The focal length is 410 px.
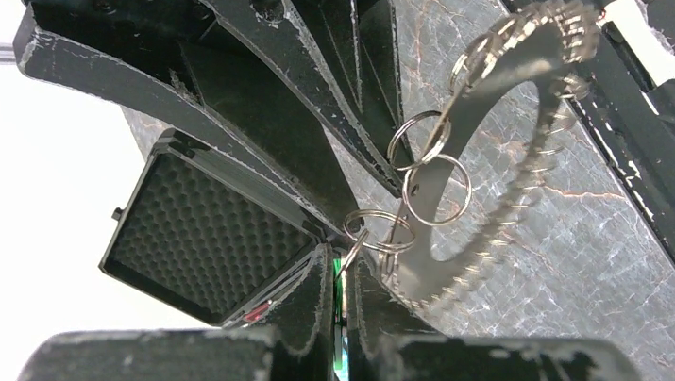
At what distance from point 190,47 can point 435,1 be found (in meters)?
0.31

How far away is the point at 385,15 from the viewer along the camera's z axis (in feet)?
0.51

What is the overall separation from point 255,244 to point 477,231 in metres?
0.28

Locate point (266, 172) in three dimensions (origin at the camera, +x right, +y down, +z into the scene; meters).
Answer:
(-0.025, -0.007, 0.147)

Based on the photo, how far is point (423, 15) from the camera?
1.286 feet

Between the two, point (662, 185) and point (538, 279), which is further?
point (538, 279)

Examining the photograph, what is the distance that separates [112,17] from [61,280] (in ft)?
2.36

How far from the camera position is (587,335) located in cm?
35.0

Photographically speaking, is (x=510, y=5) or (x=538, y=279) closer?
(x=510, y=5)

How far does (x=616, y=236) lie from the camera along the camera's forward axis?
0.32m

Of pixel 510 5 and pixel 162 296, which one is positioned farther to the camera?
pixel 162 296

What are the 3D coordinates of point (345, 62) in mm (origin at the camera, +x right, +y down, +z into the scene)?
(3, -43, 139)

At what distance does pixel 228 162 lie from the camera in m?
0.44

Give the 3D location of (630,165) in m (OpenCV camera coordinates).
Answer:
(0.224, -0.019, 0.306)

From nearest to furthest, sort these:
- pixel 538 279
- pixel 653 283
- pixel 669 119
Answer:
pixel 669 119 → pixel 653 283 → pixel 538 279

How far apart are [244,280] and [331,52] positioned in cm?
50.3

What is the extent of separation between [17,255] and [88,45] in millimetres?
727

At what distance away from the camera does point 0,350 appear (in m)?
0.60

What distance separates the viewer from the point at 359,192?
19.00 inches

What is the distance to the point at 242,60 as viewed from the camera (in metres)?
0.15

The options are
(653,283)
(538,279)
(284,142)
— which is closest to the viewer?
(284,142)

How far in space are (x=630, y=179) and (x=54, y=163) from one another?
34.80 inches

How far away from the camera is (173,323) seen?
2.513ft
